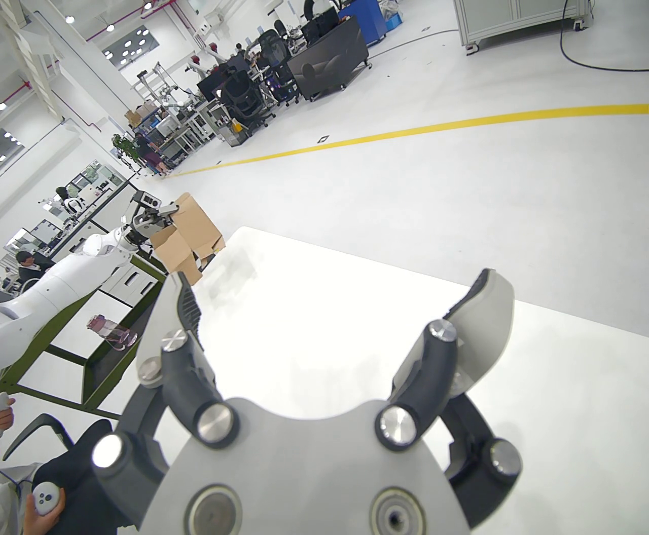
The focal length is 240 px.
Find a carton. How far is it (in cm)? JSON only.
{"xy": [192, 233], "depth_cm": 60.4}
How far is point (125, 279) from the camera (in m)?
1.51
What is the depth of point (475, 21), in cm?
204.9
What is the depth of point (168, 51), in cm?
581.7
